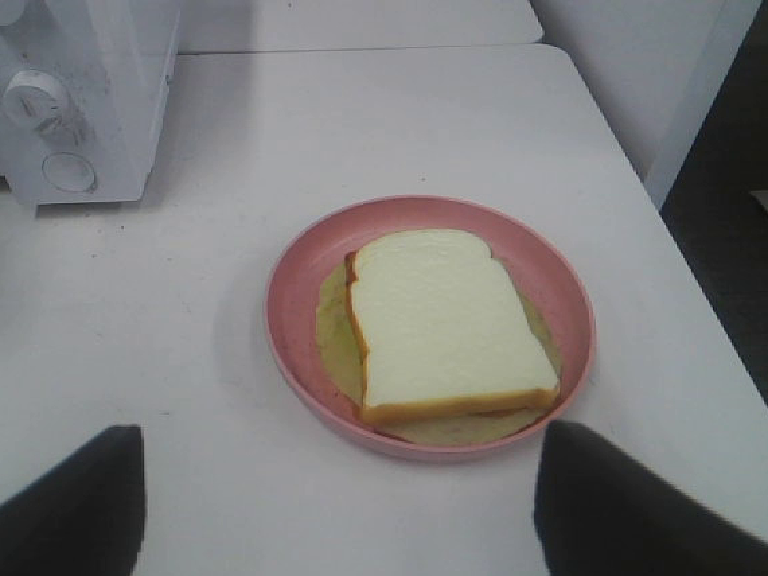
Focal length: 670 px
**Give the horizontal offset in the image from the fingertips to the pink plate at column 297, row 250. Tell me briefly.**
Maybe 2.3 centimeters to the left.

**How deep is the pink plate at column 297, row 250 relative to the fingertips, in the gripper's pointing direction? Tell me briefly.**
The pink plate at column 297, row 250 is 34.0 centimeters ahead.

